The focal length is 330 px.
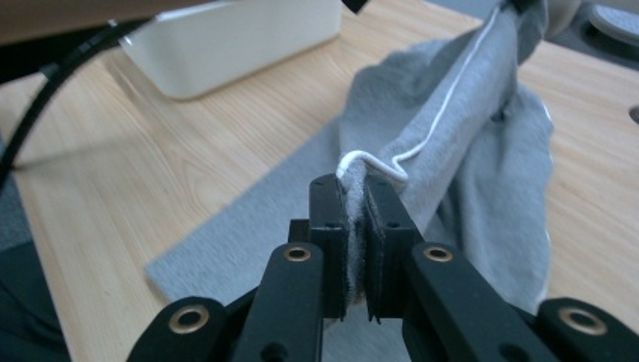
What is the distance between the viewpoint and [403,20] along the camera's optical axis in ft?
1.630

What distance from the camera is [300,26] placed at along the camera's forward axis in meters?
0.402

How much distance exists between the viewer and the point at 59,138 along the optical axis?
33.9 cm

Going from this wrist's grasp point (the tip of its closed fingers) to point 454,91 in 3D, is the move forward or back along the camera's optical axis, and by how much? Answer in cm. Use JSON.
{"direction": "forward", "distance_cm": 8.9}

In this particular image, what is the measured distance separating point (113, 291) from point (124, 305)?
0.015m

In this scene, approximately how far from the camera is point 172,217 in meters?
0.267

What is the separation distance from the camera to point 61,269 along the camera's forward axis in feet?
0.787

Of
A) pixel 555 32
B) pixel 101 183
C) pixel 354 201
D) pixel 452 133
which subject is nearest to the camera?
pixel 354 201

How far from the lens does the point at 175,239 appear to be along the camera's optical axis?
0.253 meters

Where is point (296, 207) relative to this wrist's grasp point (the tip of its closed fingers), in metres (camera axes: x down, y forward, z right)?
(0.015, 0.156, -0.027)

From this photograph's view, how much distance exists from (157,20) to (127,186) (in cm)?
15.4

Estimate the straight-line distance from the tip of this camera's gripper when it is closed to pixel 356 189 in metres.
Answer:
0.007

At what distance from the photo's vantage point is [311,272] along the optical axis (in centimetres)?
6.6

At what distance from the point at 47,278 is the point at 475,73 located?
0.330 meters

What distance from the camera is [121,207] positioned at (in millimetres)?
276

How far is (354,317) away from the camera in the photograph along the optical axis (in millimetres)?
208

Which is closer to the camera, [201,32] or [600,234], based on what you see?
[600,234]

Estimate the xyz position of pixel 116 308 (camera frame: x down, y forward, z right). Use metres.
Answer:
(0.086, 0.219, -0.136)

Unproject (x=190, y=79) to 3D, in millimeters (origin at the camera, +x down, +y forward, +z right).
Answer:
(-110, 354, -139)

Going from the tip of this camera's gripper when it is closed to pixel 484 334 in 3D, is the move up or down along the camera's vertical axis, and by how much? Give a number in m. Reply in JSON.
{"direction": "down", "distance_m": 0.017}

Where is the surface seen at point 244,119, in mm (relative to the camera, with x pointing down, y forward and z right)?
(-64, 348, -78)

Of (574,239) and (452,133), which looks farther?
(574,239)

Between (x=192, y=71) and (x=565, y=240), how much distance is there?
1.227 feet

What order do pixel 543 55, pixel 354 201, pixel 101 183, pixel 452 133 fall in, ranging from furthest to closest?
pixel 543 55
pixel 101 183
pixel 452 133
pixel 354 201

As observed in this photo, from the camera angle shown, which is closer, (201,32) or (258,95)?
(201,32)

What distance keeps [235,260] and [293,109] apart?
0.602 ft

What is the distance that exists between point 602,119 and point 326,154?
286mm
